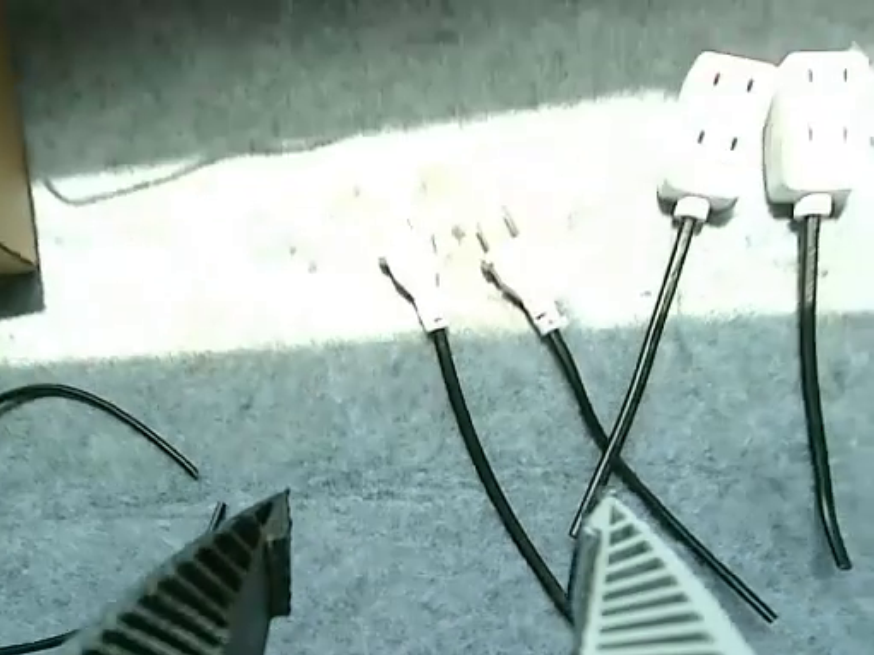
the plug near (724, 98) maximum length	5.9 centimetres
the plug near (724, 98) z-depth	28.5 centimetres
